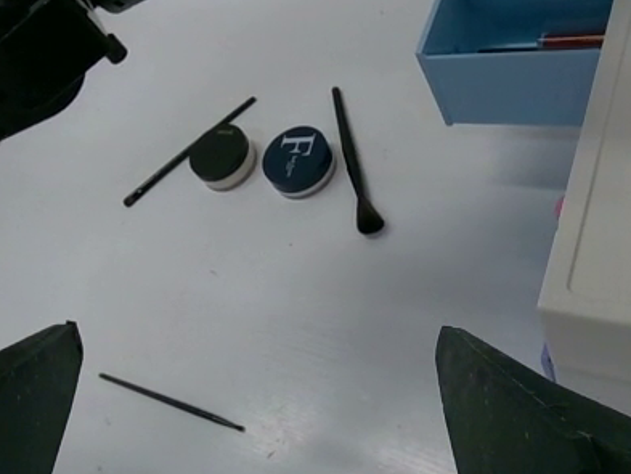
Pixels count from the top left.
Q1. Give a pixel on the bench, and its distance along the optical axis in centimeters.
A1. (x=281, y=312), 52.0 centimeters

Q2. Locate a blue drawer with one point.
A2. (x=504, y=79)

